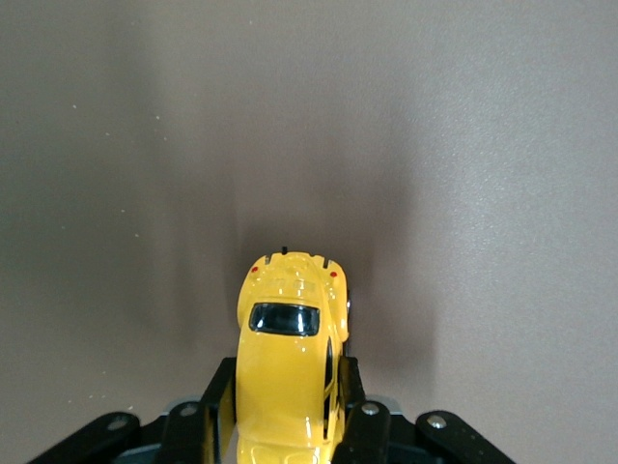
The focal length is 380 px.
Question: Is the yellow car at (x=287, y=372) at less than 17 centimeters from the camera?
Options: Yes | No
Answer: Yes

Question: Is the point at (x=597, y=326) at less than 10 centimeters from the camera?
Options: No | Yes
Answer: No

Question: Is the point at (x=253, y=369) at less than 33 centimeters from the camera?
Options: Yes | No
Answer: Yes

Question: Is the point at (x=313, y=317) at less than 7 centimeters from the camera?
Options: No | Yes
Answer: No

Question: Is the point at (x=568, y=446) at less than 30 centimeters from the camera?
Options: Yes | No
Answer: Yes

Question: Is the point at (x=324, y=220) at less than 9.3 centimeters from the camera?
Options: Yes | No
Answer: No

